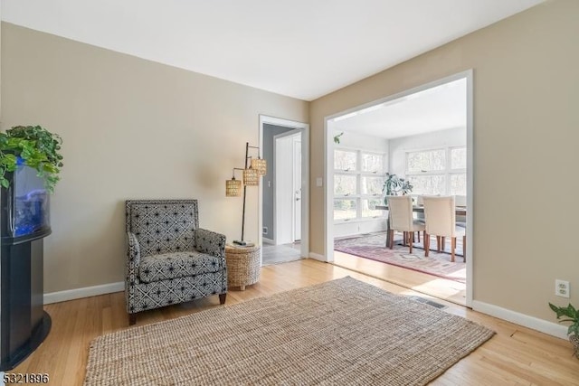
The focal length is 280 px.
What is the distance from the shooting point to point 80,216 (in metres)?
2.57

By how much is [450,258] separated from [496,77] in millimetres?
2726

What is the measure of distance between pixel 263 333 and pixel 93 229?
1919 millimetres

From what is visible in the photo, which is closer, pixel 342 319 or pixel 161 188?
pixel 342 319

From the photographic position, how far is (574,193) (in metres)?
1.87

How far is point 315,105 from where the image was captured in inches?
164

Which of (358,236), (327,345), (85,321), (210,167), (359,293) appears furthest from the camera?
(358,236)

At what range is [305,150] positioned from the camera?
420 cm

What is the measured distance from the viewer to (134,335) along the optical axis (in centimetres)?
189

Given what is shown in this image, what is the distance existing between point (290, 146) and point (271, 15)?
3.14 m

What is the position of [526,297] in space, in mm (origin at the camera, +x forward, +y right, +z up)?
(2100, 1773, -786)

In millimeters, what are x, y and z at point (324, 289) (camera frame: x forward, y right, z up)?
(2807, 349, -970)

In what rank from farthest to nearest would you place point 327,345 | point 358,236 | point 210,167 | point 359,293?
point 358,236, point 210,167, point 359,293, point 327,345

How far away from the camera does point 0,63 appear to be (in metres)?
2.26

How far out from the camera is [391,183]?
6809 mm

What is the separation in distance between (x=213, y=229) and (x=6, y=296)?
6.21 ft

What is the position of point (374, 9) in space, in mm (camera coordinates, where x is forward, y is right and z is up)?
(2078, 627, 1362)

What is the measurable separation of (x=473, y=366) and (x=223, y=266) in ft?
6.16

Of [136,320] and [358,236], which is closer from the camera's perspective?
[136,320]

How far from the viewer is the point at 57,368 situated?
1556 millimetres

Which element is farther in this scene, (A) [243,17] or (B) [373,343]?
(A) [243,17]

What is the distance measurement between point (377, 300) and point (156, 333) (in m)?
1.82

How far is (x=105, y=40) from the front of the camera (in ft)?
8.34
